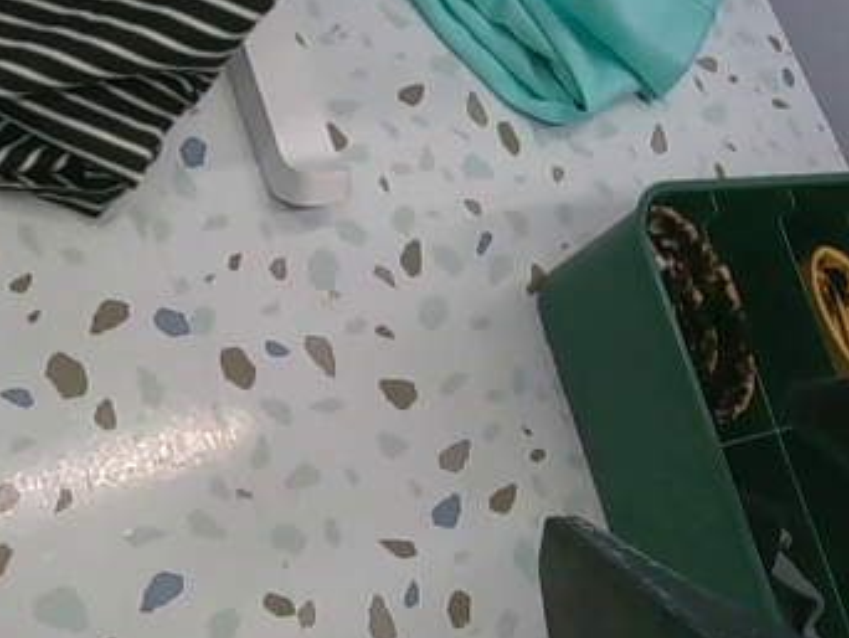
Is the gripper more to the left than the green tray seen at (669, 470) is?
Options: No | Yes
Yes

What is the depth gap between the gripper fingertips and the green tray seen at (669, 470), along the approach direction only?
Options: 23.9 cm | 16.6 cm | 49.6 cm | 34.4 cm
16.6 cm

